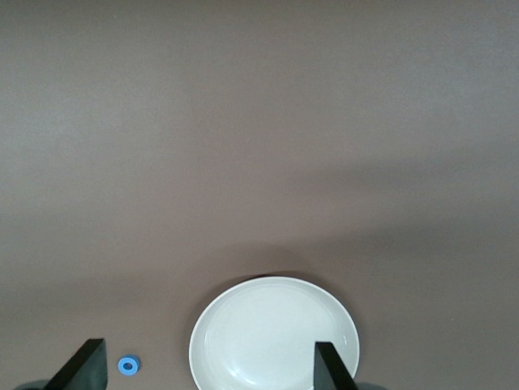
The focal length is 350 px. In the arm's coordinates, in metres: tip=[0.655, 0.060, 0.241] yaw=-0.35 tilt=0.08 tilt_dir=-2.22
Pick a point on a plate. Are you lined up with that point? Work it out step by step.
Plate: at (254, 338)
Where the gripper would land: (229, 233)
Gap right in the picture: about 0.026 m
Gap up in the picture: about -0.131 m
Picture right, in the arm's axes = (cos(yaw), sin(yaw)) = (cos(-0.35), sin(-0.35)) = (0.939, -0.343)
Picture up, in the arm's axes = (-sin(yaw), cos(yaw)) = (0.343, 0.939)
Move = gap right * picture right + gap up * picture up = 0.026 * (0.939, -0.343) + (-0.131) * (0.343, 0.939) = (-0.021, -0.132) m
New position = tip + move = (0.655, 0.060) + (-0.021, -0.132) = (0.634, -0.072) m
Distance to move = sqrt((-0.021)^2 + (-0.132)^2) = 0.134 m
Lined up (within 0.02 m)? 0.134 >= 0.02, so no
